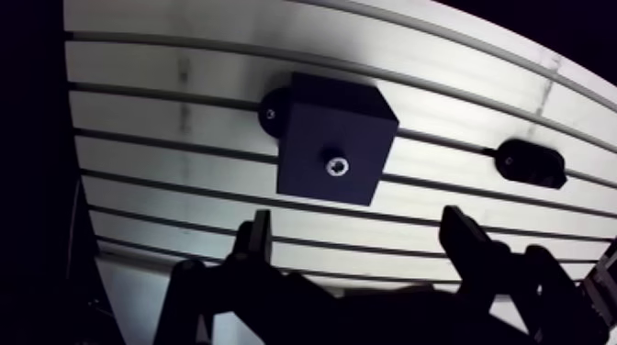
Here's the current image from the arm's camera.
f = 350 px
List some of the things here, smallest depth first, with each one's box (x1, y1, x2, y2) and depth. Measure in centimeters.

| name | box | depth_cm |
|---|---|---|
| black square block | [277, 73, 398, 206] | 24.1 |
| black oval plastic part | [258, 87, 291, 139] | 28.8 |
| black oval plastic part | [494, 139, 567, 189] | 31.0 |

